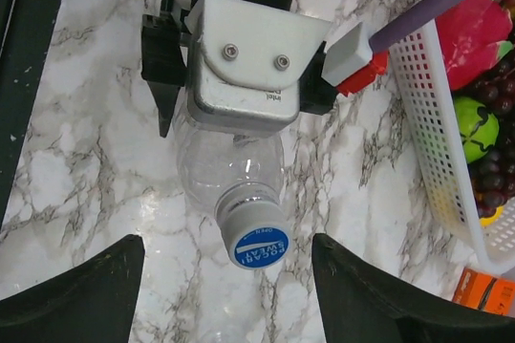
Q: When listing objects in order starting from the image's right edge, does the marble come before or after the gripper?
A: after
Q: If a bug swapped left and right in a detector, which object would it wrongly call the right one, the marble or the cap located at (254, 229)?
A: the marble
Q: If they were exactly equal in size, which would fill less of the frame: the marble or the cap located at (254, 229)?
A: the marble
